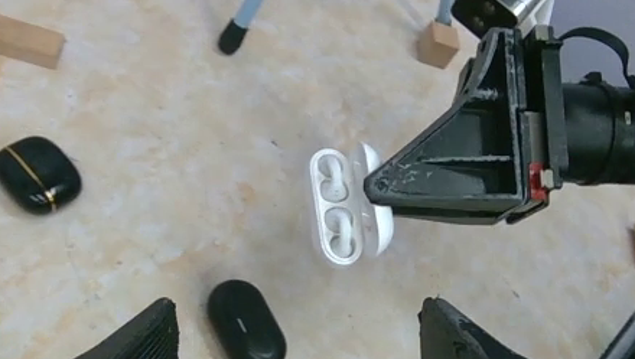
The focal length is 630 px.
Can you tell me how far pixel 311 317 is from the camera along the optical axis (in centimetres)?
43.6

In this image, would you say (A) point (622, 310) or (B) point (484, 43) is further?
(A) point (622, 310)

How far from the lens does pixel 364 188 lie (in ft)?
1.08

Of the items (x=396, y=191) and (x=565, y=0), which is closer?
(x=396, y=191)

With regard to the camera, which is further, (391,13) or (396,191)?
(391,13)

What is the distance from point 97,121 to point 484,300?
33.2cm

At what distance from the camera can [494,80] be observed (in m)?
0.35

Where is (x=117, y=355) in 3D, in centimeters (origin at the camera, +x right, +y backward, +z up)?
(-3.4, -10.2, -3.0)

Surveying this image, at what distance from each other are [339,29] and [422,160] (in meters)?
0.32

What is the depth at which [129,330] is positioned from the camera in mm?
119

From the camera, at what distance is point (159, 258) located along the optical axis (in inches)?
16.42

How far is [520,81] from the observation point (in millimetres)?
347

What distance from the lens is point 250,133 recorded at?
1.668 ft

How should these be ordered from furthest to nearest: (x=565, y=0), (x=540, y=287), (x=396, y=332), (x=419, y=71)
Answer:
(x=565, y=0) → (x=419, y=71) → (x=540, y=287) → (x=396, y=332)

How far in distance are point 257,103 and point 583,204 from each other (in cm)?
33.7

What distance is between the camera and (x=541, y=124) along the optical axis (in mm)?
338

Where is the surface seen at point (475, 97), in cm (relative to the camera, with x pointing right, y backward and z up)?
(8.6, -34.7, 4.4)

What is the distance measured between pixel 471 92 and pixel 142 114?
255 mm

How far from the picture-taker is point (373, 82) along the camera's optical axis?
601 millimetres

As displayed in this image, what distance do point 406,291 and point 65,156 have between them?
26.6cm

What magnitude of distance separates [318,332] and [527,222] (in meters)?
0.25

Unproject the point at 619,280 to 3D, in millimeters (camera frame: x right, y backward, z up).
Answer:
(282, -581, -95)

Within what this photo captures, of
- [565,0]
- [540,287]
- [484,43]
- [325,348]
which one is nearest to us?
[484,43]
